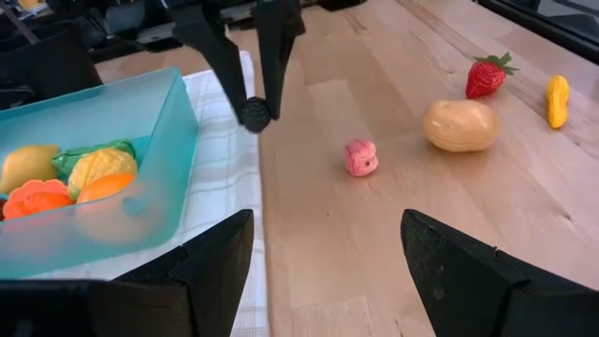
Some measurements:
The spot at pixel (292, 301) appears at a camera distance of 7 in.
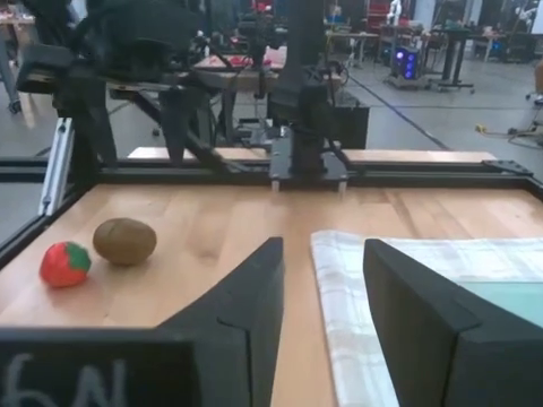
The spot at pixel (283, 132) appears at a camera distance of 24 in.
